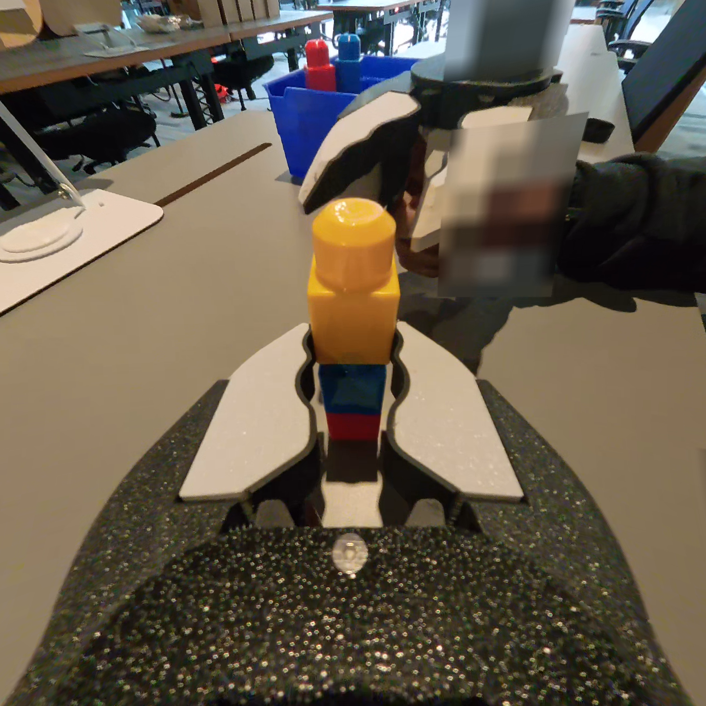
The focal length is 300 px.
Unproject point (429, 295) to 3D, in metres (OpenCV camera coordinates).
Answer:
(0.071, -0.053, 0.276)

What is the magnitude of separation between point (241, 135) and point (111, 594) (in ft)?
2.26

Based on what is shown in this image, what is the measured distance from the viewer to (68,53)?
124.8 cm

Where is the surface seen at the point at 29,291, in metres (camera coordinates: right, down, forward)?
(-0.309, -0.059, 0.283)

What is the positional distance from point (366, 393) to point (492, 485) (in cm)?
8.5

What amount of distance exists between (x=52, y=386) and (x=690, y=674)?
398mm

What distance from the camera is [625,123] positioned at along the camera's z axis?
2.006 ft

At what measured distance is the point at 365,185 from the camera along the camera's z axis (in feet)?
0.52

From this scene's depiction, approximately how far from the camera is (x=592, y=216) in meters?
0.23

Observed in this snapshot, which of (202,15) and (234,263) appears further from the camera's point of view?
(202,15)

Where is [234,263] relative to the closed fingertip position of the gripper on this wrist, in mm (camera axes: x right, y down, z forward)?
(-124, -85, 168)

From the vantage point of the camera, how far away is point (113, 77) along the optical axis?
53.69 inches

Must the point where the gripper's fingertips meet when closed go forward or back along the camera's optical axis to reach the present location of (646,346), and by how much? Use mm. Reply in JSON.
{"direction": "forward", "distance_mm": 92}

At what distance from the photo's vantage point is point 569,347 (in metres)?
0.24

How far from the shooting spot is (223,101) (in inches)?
127.18

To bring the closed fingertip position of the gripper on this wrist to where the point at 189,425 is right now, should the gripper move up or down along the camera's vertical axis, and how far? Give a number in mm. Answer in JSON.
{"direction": "down", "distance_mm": 29}

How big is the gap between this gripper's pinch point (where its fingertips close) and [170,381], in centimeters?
16.2

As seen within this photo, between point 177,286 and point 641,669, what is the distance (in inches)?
13.56

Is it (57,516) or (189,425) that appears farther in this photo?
(57,516)

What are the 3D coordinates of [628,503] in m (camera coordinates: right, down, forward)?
(0.156, 0.085, 0.168)

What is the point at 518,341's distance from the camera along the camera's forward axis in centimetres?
24.2

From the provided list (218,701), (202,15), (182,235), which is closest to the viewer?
(218,701)

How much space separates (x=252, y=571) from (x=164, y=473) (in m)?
0.03

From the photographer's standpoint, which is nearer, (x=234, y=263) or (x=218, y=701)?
(x=218, y=701)

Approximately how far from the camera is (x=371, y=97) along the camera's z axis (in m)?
0.16

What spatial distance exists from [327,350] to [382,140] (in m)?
0.11

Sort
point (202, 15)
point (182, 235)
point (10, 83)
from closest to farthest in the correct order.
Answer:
point (182, 235) < point (10, 83) < point (202, 15)
